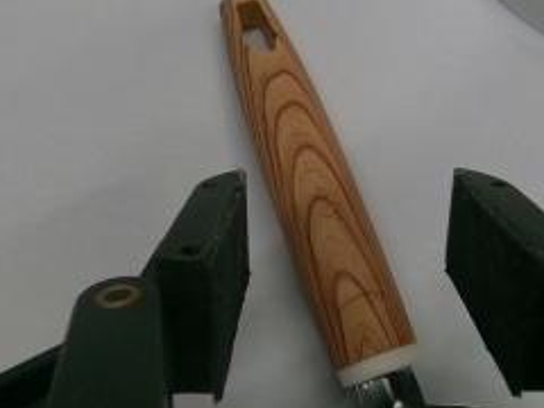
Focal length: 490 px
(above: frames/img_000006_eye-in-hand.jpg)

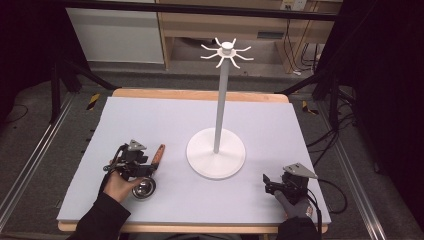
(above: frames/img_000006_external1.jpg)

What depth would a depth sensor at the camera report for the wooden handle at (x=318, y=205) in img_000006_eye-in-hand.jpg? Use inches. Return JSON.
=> {"answer_in": 5.9}
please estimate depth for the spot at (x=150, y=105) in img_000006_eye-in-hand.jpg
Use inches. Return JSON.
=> {"answer_in": 6.5}
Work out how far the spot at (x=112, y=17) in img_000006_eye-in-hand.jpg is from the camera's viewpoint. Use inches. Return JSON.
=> {"answer_in": 7.1}
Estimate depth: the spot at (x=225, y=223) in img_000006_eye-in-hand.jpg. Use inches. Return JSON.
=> {"answer_in": 3.3}
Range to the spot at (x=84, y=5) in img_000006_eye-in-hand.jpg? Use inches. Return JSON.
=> {"answer_in": 7.1}
